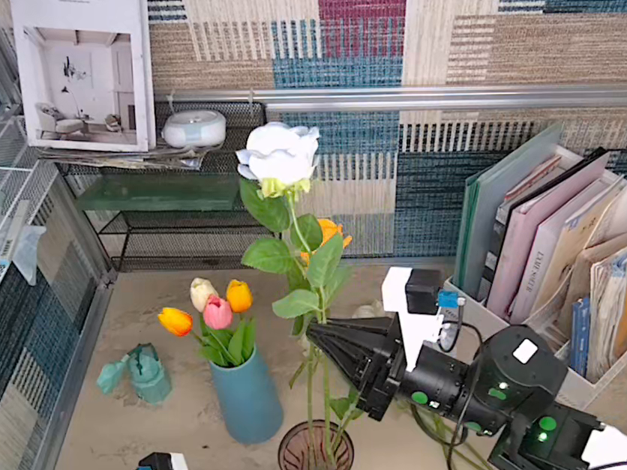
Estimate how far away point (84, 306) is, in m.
1.197
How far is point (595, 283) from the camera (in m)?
0.889
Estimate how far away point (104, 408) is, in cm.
101.5
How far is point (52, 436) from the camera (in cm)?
103.4
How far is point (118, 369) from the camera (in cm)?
84.8
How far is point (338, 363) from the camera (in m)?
0.558
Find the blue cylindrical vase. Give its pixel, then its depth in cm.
(244, 386), 81.3 cm
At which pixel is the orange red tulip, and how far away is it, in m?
(179, 322), 0.743 m
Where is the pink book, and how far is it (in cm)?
(514, 258), 93.4 cm
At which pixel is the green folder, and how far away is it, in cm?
(471, 256), 101.0 cm
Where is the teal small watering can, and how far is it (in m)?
(141, 371), 0.955 m
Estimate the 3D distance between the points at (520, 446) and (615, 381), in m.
0.610
